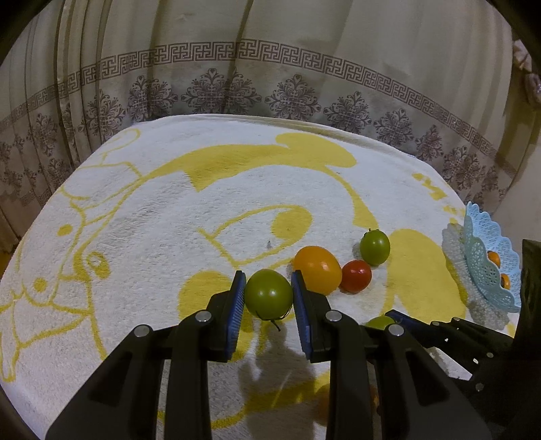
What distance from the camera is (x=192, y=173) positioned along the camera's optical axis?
0.788ft

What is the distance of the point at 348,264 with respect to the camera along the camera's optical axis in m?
0.170

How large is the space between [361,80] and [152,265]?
55.2 centimetres

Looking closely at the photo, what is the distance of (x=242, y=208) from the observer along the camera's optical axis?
0.725ft

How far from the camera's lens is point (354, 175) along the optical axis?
310mm

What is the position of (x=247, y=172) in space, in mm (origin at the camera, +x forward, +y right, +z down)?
(265, -27, -66)

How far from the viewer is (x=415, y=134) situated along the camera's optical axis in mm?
473

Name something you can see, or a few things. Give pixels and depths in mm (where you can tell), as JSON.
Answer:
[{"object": "light blue lattice basket", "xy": [490, 270]}, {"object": "green tomato", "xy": [268, 294], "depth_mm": 105}, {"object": "red tomato", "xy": [356, 276], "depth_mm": 161}, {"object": "patterned curtain", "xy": [270, 67], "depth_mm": 369}, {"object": "orange tomato", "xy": [318, 269], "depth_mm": 152}, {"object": "white towel", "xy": [135, 203], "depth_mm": 196}]

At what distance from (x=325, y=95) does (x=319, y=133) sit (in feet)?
0.389

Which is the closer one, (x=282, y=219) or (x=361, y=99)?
(x=282, y=219)

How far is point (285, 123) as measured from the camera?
40.8cm

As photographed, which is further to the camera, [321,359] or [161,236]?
[161,236]

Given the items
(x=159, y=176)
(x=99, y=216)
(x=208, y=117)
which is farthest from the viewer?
(x=208, y=117)

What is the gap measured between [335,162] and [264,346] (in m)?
0.300

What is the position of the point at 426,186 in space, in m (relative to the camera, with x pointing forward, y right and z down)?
(0.319, 0.312, -0.072)

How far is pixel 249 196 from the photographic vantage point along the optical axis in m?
0.236

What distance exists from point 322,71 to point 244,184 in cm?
37.1

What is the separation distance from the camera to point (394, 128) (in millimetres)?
475
